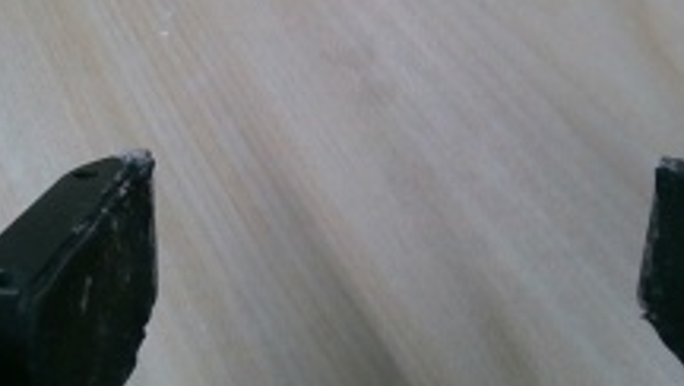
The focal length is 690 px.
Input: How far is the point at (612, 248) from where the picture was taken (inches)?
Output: 5.7 in
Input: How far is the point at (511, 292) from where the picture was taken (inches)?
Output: 5.6 in
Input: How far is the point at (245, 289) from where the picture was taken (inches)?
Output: 5.6 in
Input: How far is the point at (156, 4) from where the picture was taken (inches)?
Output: 6.5 in
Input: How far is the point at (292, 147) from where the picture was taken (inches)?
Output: 6.0 in
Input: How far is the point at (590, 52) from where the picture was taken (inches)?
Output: 6.3 in
